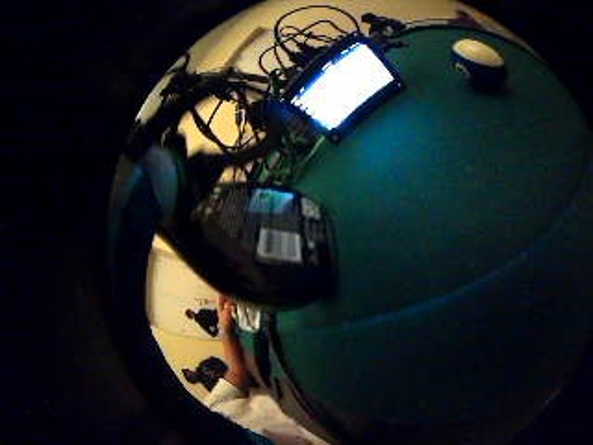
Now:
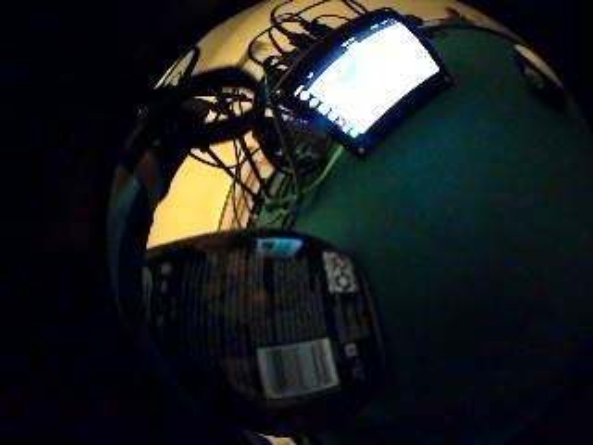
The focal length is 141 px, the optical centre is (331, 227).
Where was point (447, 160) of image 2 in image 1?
[377, 141]
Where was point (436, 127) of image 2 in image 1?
[379, 121]
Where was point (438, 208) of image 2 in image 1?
[366, 167]
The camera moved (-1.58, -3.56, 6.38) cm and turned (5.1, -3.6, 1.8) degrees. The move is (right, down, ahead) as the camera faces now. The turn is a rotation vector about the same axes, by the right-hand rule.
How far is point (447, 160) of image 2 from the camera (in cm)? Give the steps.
Match in image 1: (377, 141)
Lens distortion: too large to triangulate
Depth ≈ 5.9 cm
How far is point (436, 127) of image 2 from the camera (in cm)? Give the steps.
Match in image 1: (379, 121)
Lens distortion: too large to triangulate
Depth ≈ 6.7 cm
